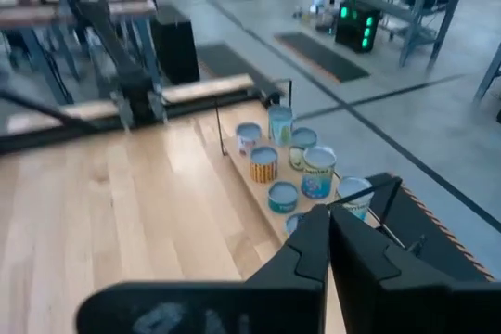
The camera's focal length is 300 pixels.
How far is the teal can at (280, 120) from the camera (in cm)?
76.5
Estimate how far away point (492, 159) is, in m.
2.289
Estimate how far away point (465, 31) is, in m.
4.544
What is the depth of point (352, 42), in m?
3.868
